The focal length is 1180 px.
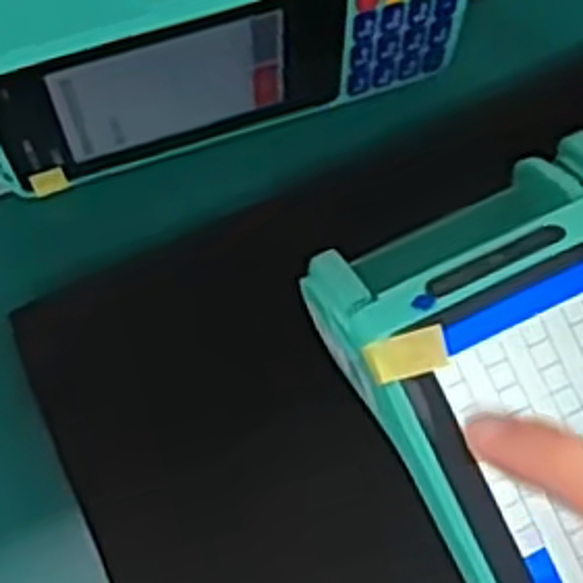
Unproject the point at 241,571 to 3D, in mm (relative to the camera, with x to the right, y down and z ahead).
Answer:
(-13, 72, 304)

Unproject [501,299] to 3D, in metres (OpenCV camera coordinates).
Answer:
(0.049, 0.002, 0.277)

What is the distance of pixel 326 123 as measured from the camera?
39.3 centimetres

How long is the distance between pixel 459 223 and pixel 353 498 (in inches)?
3.02

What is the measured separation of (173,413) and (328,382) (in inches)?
1.63

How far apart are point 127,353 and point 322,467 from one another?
0.059m

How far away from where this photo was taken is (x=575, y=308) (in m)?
0.278

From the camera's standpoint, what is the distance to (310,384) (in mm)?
311

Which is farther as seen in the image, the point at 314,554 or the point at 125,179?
the point at 125,179

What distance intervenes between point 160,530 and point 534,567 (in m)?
0.098

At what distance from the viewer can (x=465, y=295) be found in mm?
276

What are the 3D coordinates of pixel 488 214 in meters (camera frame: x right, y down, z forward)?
(0.051, -0.020, 0.303)

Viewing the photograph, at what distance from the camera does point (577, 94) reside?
0.366 meters

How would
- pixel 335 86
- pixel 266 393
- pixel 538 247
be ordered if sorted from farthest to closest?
pixel 335 86, pixel 266 393, pixel 538 247

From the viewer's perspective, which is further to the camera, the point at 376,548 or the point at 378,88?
the point at 378,88

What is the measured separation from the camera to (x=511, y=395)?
0.274 metres

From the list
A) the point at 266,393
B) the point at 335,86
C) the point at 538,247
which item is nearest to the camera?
the point at 538,247

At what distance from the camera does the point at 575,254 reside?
28.0 cm

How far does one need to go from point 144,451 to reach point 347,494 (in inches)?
2.14

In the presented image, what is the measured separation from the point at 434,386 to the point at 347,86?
12.8 centimetres

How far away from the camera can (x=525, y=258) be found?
0.278 metres

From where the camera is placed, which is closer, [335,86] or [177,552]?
[177,552]

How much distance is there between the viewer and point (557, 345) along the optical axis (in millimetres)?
276
